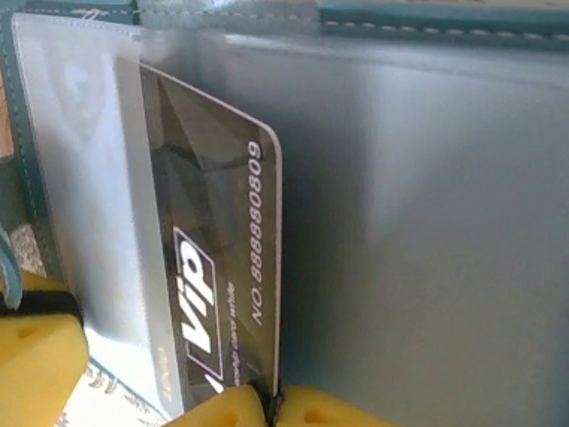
Q1. What's the camera depth reading for the spot at pixel (554, 6) in centimetres? A rough figure will do.
A1. Approximately 7 cm.

Q2. Tell me how far it is between the spot at pixel (271, 8) and the spot at pixel (6, 293). Measure in centimetres. A rough figure will do.
A2. Approximately 9 cm.

Q3. Next: depth of the spot at pixel (6, 293) minus depth of the spot at pixel (271, 8). Measure in centimetres. A rough figure will do.
A3. Approximately 4 cm.

Q4. Could you tell me how far apart the spot at pixel (408, 206) and the spot at pixel (386, 57) really are in centimetres? A rough figure will do.
A4. Approximately 2 cm.

